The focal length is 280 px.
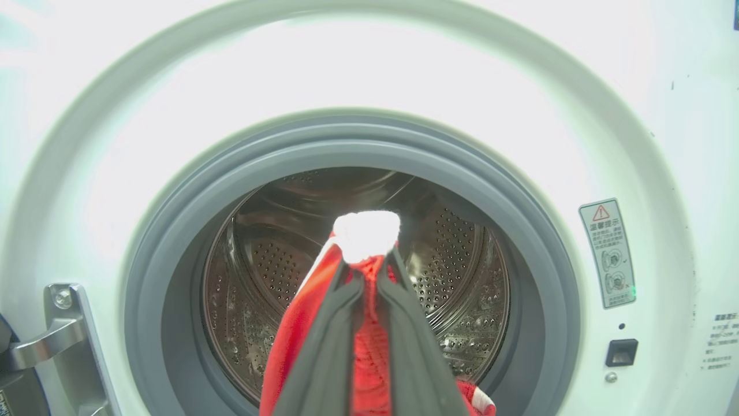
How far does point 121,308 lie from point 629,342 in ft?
0.99

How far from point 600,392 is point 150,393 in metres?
0.28

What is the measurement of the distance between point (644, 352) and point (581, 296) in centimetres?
5.8

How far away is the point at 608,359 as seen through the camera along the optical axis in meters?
0.16

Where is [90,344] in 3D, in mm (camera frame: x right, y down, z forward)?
(-175, 92, 170)

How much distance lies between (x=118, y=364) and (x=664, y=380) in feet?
1.11

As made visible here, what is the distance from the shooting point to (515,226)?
144 mm

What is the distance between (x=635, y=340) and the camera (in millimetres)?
157

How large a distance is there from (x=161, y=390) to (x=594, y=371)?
274 millimetres

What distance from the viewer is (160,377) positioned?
0.18 meters

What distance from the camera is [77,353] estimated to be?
172mm

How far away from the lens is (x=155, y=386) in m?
0.18

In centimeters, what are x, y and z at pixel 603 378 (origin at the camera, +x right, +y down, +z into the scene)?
(14.0, 10.6, 16.0)

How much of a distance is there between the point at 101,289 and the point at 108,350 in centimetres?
4.2

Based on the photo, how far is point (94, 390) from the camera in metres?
0.18

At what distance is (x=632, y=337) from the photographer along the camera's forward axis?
0.514ft

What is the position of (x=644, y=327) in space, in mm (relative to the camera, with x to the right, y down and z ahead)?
(160, 74, 155)

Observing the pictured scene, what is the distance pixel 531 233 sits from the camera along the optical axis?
0.14 m
